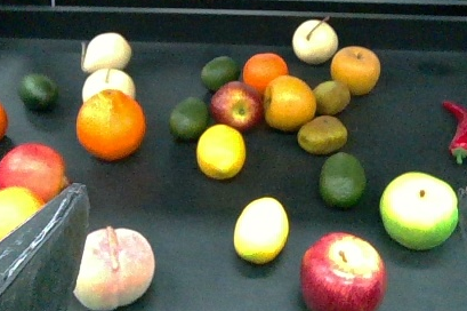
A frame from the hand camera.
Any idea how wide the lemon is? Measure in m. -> Approximately 0.060 m.
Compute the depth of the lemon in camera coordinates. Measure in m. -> Approximately 0.505 m.
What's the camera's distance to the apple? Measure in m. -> Approximately 0.419 m.
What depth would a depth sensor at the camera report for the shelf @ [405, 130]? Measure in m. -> Approximately 0.734 m.
